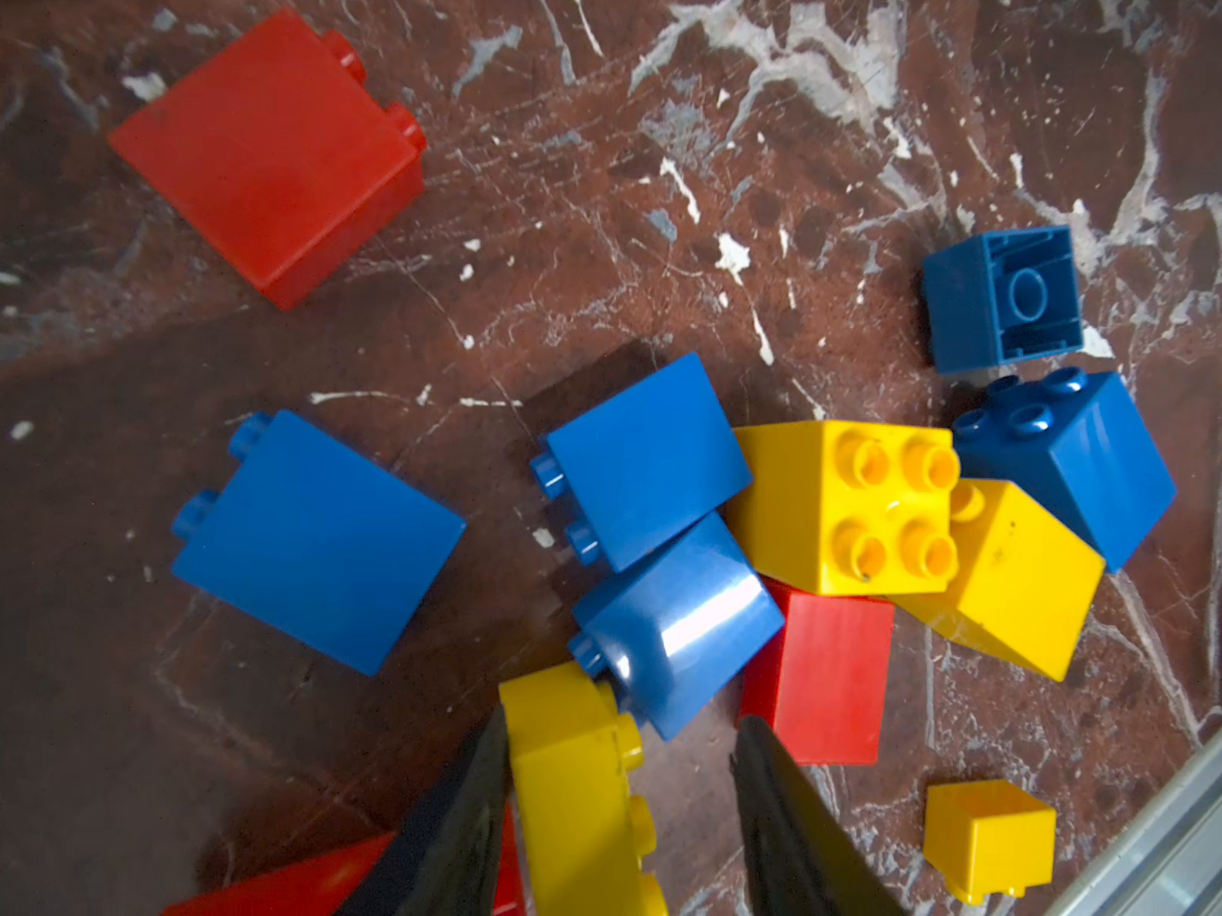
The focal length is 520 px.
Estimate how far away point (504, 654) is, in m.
0.120
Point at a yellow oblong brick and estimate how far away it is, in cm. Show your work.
Location: (581, 791)
Endpoints: (517, 801), (629, 788)
Span in pixels = √((629 - 517)² + (801 - 788)²) = 113 px
Real span ≈ 2.0 cm
Distance = focal length · real span / span in pixels = 520 · 2.0 / 113 = 9.2 cm
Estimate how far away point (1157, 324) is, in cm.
18.8
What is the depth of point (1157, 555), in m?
0.187
